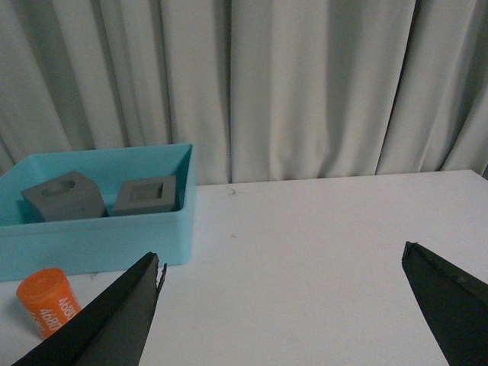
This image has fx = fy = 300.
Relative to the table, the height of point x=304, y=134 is one hundred three millimetres.
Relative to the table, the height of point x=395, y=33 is two hundred eighty-six millimetres.
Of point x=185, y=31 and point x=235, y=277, point x=235, y=277 is lower.
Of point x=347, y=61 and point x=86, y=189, point x=347, y=61 is higher.
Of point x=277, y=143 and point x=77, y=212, point x=77, y=212 is lower.
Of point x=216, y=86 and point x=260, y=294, point x=260, y=294 is lower.
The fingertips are two hundred sixty-eight millimetres off the table.
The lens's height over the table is three hundred forty millimetres.
